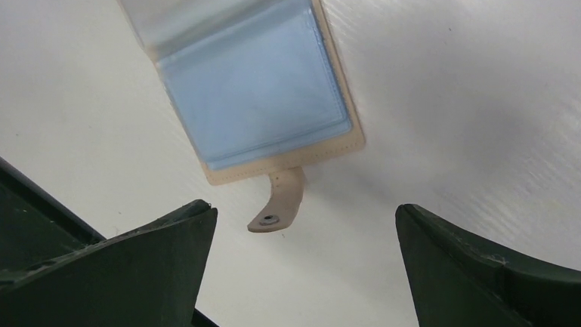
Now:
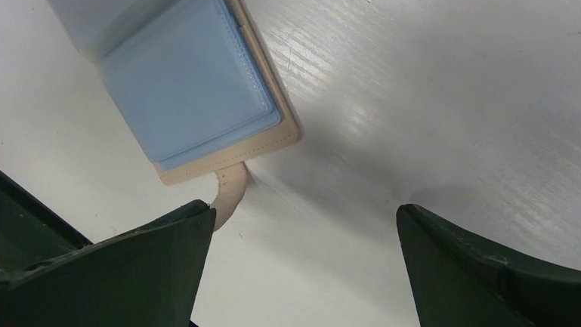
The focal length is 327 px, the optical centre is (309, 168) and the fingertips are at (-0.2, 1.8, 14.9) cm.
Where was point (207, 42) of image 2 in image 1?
[288, 52]
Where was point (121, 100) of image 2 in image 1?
[180, 99]
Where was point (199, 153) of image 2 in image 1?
[257, 156]
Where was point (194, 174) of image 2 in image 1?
[245, 175]
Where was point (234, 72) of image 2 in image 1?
[312, 82]
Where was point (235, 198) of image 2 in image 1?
[291, 200]
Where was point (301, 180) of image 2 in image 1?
[353, 187]
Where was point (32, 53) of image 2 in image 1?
[81, 46]
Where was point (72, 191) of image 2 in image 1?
[95, 187]
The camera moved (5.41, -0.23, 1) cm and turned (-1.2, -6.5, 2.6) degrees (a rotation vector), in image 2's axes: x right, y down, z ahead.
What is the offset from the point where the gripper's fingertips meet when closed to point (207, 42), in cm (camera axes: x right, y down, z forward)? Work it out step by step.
In image 1: (288, 52)
Lens distortion: small
Corrected for the turn = (288, 52) rotated by (1.2, 6.5, -2.6) degrees = (320, 45)
Disparity in x = 320 − 207 = 113 px
Pixels from centre = 320 − 309 = 11 px
Depth = (focal length × move right − pixels from centre × move ahead) / disparity = (327 × 5.41 − 11 × 1) / 113 = (1769.07 − 11) / 113 = 1758.07 / 113 = 15.6 cm
Right of the camera = (x − centre x) × depth / focal length = (207 − 309) × 15.6 / 327 = -4.9 cm
Down from the camera = (y − centre y) × depth / focal length = (42 − 168) × 15.6 / 327 = -6.0 cm
Offset = (right, down, depth) − fingertips = (-4.9, -6.0, 15.6) − (-0.2, 1.8, 14.9) = (-4.7, -7.8, 0.7) cm
Between the fingers? no
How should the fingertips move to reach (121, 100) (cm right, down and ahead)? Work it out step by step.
In image 1: (180, 99)
Lens distortion: small
Corrected for the turn = (180, 99) rotated by (1.2, 6.5, -2.6) degrees = (218, 99)
Disparity in x = 218 − 121 = 97 px
Pixels from centre = 218 − 309 = -91 px
Depth = (focal length × move right − pixels from centre × move ahead) / disparity = (327 × 5.41 − (-91) × 1) / 97 = (1769.07 − (-91)) / 97 = 1860.07 / 97 = 19.2 cm
Right of the camera ≈ -11.2 cm
Down from the camera ≈ -4.1 cm
Offset = (right, down, depth) − fingertips = (-11.2, -4.1, 19.2) − (-0.2, 1.8, 14.9) = (-11.0, -5.9, 4.3) cm
Between the fingers? no
